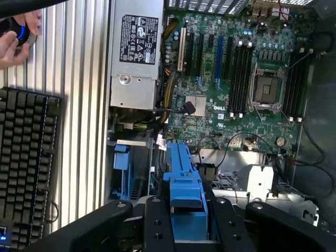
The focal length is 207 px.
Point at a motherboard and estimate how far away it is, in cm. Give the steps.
Pixel: (236, 79)
Edge pixels: (232, 136), (240, 15)
Size in the image = √((240 - 232)² + (136 - 15)²) = 121 px
Real size ≈ 26.1 cm
Depth = focal length · real size / size in the image = 207 · 26.1 / 121 = 44.7 cm
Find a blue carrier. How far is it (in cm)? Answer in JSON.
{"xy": [185, 183], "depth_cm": 12.2}
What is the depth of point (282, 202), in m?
0.408
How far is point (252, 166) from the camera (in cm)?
39.4
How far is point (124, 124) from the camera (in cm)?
36.9
